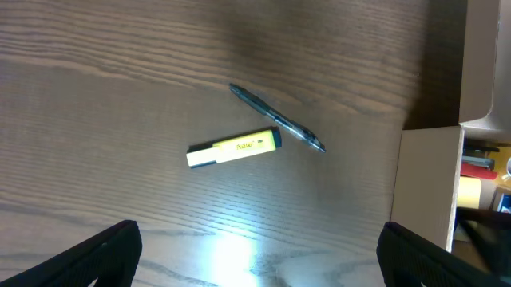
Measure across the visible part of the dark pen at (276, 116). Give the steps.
True size ≈ 14.3 cm
Endpoints: (229, 86), (324, 147)
Apparent size = √((324 − 229)² + (147 − 86)²) = 113 px
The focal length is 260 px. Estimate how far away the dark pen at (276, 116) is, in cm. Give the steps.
Depth = focal length × true size ÷ apparent size = 260 × 14.3 ÷ 113 = 32.9 cm
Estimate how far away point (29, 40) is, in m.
0.328
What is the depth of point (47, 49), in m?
0.329
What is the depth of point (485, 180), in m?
0.326
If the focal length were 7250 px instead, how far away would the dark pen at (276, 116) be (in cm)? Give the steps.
Depth = focal length × true size ÷ apparent size = 7250 × 14.3 ÷ 113 = 917.5 cm
